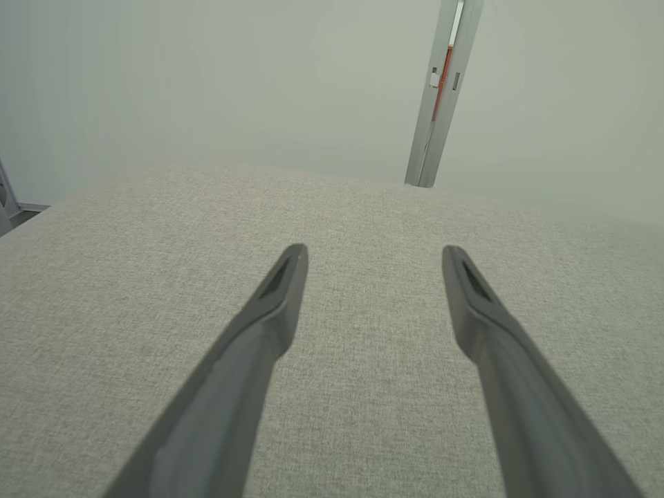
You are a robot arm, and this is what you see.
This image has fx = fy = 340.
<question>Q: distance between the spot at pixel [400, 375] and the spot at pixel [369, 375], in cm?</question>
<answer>2 cm.</answer>
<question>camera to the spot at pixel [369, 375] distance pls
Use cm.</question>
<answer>21 cm.</answer>
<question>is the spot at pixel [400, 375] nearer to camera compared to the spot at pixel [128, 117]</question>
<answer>Yes.</answer>
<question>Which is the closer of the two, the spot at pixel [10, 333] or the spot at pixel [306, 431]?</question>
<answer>The spot at pixel [306, 431].</answer>
